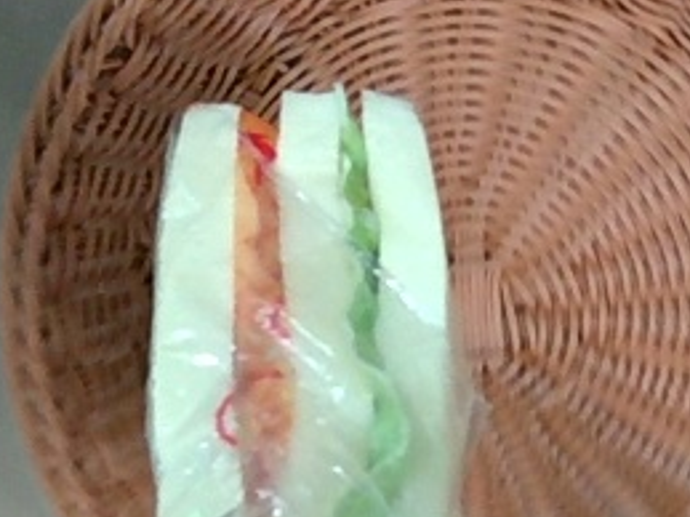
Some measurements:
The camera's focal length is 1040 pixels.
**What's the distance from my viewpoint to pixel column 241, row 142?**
15.3 cm

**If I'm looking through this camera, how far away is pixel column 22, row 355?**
34.1 cm

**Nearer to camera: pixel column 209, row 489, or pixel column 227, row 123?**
Pixel column 209, row 489

